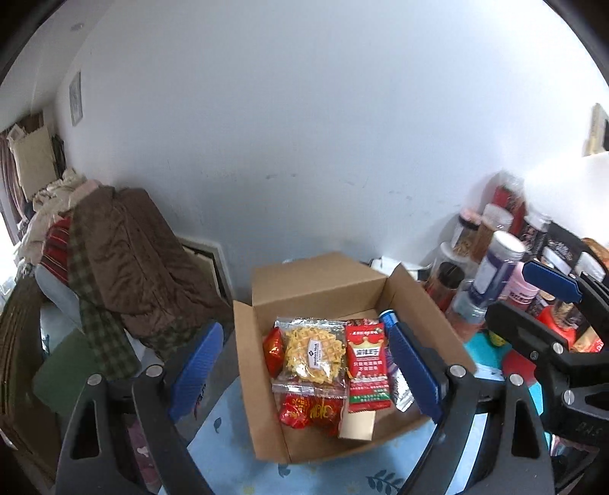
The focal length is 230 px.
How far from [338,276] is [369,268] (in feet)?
0.225

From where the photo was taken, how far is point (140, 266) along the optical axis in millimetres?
554

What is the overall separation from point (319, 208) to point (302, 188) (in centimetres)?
6.6

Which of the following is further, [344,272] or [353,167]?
[353,167]

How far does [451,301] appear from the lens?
0.371 meters

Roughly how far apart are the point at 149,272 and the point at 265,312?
1.514 ft

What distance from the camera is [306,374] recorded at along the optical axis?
0.907 ft

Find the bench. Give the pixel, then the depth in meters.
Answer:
(236, 430), 0.251 meters

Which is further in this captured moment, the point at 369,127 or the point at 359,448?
the point at 369,127

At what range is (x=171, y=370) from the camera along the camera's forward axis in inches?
2.71

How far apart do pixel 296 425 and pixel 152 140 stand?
3.121 ft

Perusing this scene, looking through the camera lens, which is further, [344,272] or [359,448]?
[344,272]

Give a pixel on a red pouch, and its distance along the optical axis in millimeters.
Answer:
(367, 364), 293 millimeters

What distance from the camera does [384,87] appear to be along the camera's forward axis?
0.345 meters

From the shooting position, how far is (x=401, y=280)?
35.1cm

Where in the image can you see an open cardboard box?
[324,284]

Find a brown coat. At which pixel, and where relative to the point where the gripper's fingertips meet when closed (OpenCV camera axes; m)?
(129, 263), offset (-0.481, -0.018, 0.387)

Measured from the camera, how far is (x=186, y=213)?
0.787 meters

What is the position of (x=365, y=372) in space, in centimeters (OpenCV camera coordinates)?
(8.4, 15.7, 28.5)

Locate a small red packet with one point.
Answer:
[273, 350]

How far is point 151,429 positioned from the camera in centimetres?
4.1

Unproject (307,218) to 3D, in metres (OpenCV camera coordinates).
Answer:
(0.010, -0.099, 0.595)
